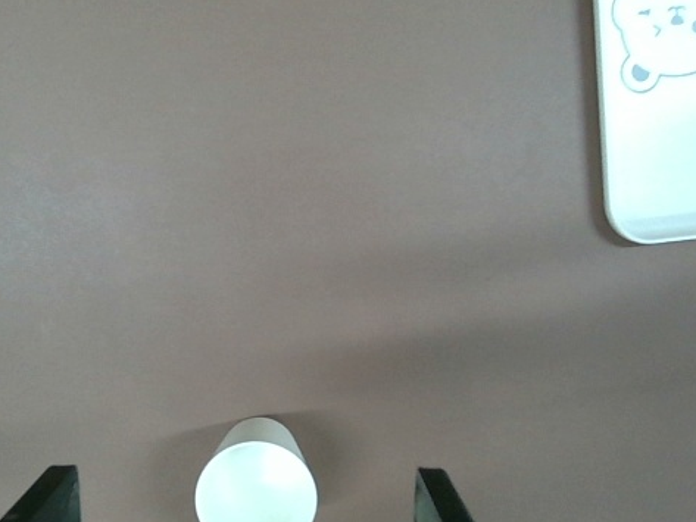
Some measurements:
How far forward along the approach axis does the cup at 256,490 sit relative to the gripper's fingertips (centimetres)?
19.6 centimetres along the approach axis.
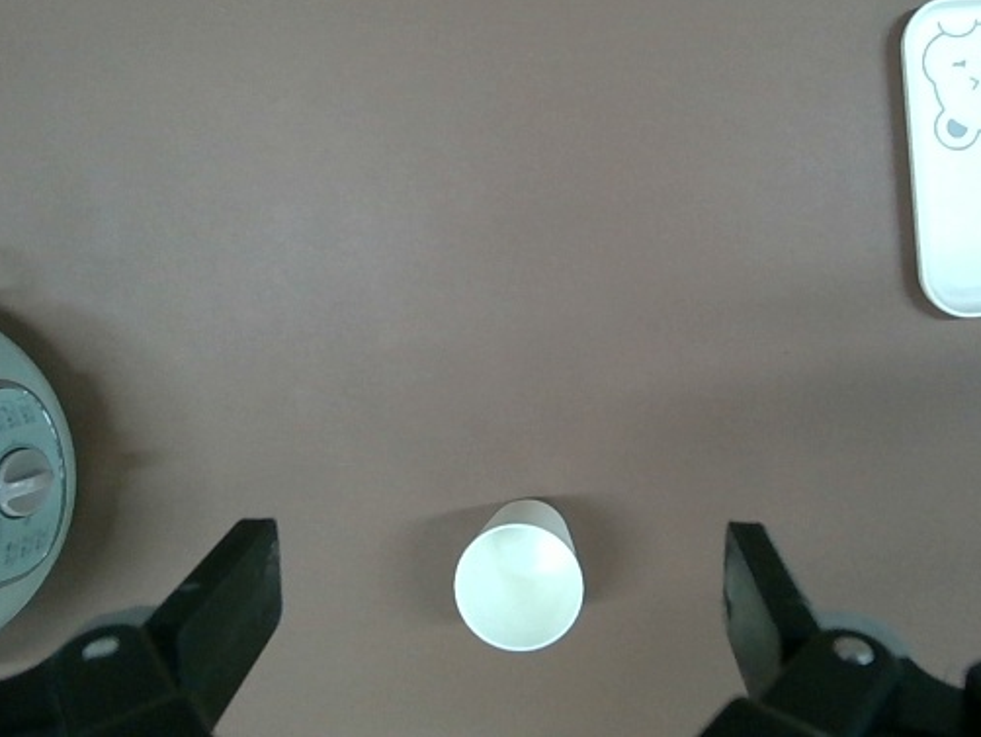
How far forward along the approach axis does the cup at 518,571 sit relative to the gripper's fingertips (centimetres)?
27.9 centimetres along the approach axis.
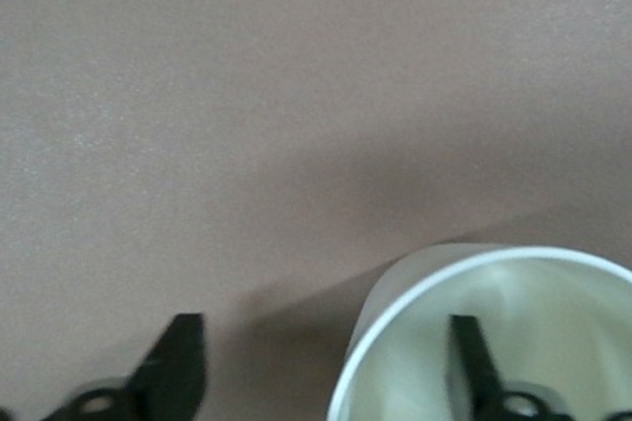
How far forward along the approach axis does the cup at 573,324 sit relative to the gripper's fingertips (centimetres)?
1.2 centimetres along the approach axis.
